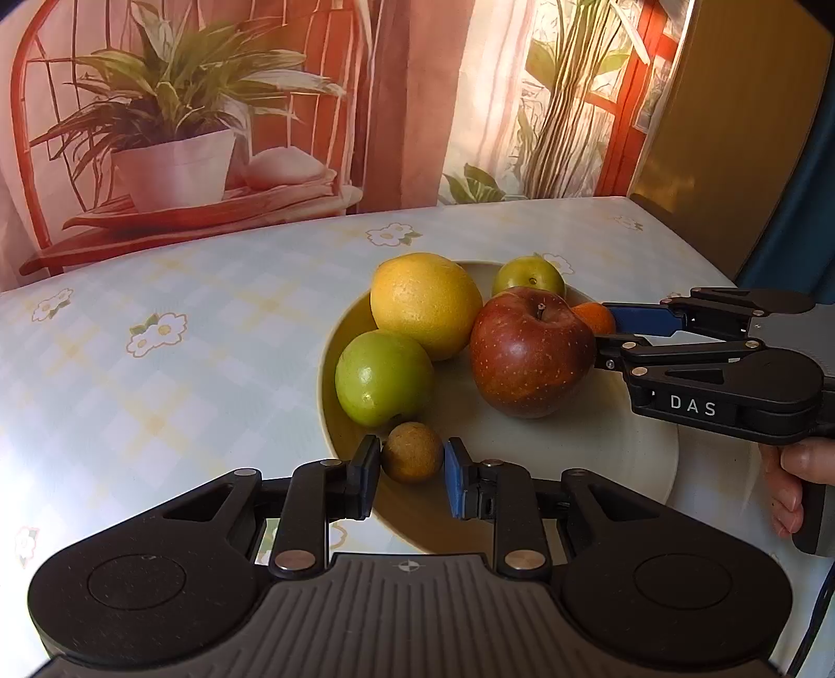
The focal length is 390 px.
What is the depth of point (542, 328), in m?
0.163
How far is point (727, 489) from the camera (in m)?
0.180
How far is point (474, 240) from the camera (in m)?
0.328
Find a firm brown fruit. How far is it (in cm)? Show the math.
Position in the image: (412, 451)
Edge pixels: (413, 421), (413, 484)
Span in pixels = 484 - 421 = 63 px
True span ≈ 2.6 cm
Depth = focal length · true span / span in pixels = 390 · 2.6 / 63 = 16.1 cm
